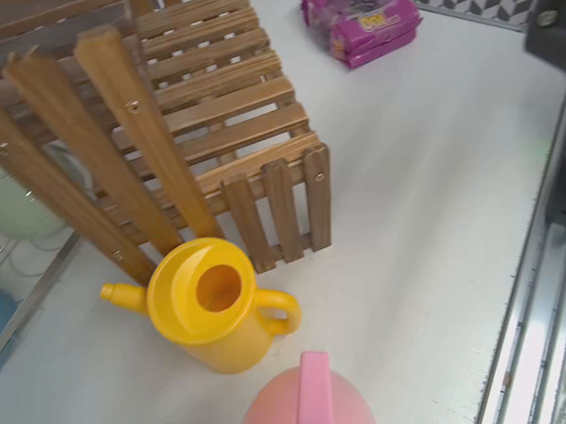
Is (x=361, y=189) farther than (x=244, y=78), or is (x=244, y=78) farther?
(x=361, y=189)

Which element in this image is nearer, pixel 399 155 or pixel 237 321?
pixel 237 321

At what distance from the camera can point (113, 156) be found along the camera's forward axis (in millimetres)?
255

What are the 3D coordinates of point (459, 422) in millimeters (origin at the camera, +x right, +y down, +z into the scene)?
(172, 192, 338)

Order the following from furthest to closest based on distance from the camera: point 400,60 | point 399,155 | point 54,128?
point 400,60 → point 399,155 → point 54,128

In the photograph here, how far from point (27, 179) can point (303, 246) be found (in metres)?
0.280

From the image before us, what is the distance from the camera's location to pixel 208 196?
321 millimetres

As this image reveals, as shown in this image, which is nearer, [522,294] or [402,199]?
[522,294]

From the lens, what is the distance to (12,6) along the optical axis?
27.3 centimetres

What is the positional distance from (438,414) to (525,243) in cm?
21.7

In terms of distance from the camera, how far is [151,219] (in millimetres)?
309

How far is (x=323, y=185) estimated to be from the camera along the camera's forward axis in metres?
0.352

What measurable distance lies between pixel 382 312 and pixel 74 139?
329 millimetres

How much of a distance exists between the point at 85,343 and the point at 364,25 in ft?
1.820

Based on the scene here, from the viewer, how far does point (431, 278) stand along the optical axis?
41.2cm

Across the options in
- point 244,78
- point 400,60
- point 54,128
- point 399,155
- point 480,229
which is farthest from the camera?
point 400,60

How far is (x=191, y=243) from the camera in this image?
12.65 inches

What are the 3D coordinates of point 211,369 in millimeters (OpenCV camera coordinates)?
(-77, 163, 383)

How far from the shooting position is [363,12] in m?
0.570

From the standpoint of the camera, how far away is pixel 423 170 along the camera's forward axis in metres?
0.483

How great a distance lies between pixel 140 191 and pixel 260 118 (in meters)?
0.128

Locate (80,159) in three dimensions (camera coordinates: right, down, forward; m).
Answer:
(-0.136, -0.032, 0.248)

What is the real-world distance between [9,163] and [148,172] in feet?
0.280
